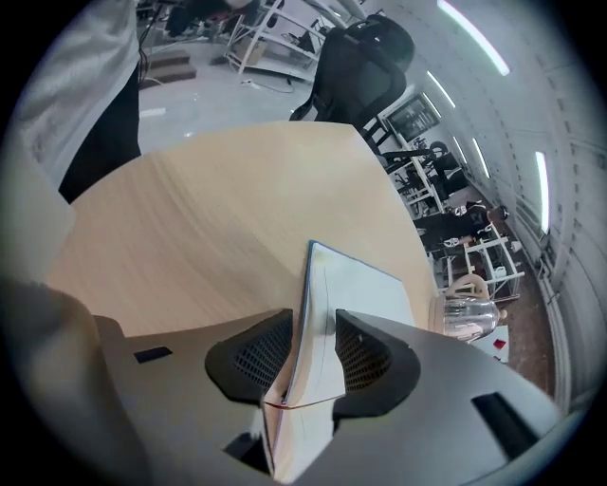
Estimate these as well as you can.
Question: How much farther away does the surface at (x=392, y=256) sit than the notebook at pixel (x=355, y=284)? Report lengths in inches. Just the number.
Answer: 3.1

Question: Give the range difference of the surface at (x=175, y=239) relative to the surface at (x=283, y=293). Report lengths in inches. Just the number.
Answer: -1.3

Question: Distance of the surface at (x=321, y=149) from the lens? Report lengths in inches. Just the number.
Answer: 7.7

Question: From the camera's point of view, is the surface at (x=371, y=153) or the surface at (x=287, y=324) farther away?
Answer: surface at (x=371, y=153)

